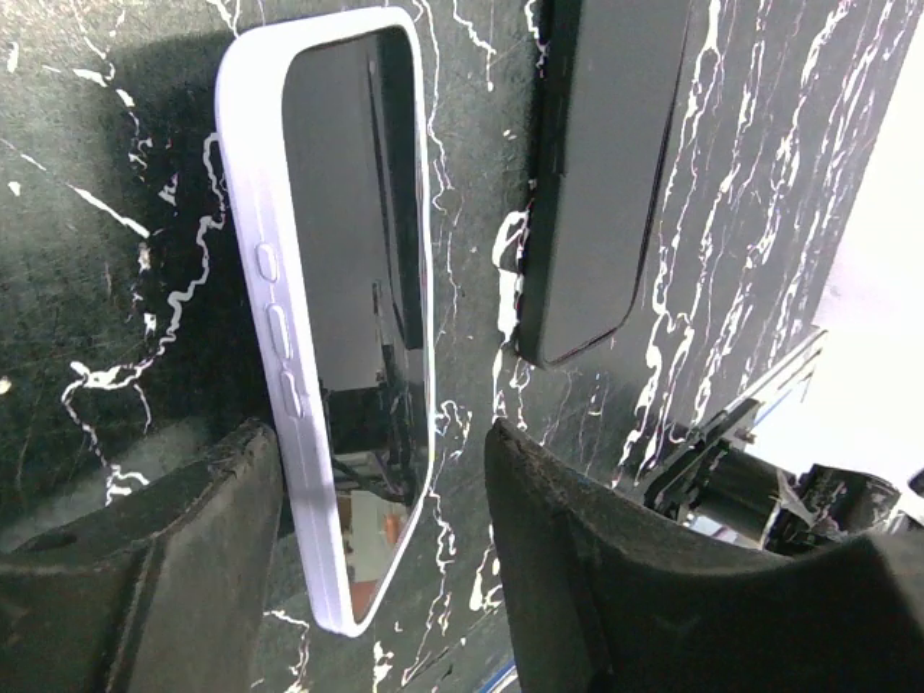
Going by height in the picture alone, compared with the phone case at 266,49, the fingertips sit lower.
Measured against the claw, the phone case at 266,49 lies left.
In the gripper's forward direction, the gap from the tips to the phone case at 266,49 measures 2.6 centimetres.
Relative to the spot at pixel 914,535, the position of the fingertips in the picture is higher.
